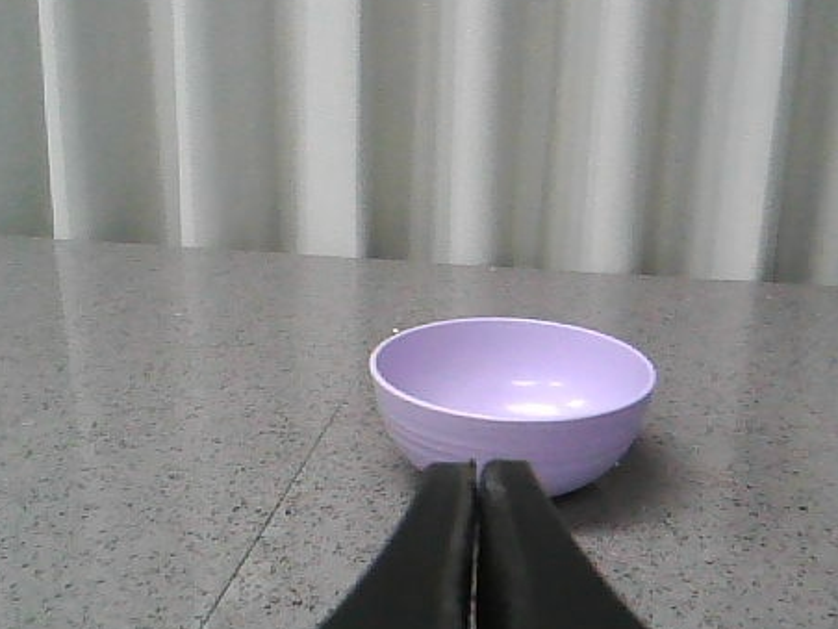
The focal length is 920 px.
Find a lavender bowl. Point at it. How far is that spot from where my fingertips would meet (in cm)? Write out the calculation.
Where the fingertips would meet: pixel (481, 527), depth: about 12.0 cm
Lavender bowl: pixel (549, 394), depth: about 47.9 cm
Ahead = object depth - fingertip depth = 47.9 - 12.0 = 35.9 cm
Right of the fingertips: about 3.6 cm
Down from the fingertips: about 2.0 cm
Total distance = sqrt(ahead^2 + right^2 + down^2) = sqrt(35.9^2 + 3.6^2 + 2.0^2) = 36.1 cm
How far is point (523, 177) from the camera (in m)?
0.843
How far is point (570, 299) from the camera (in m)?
0.742
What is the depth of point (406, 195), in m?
0.863
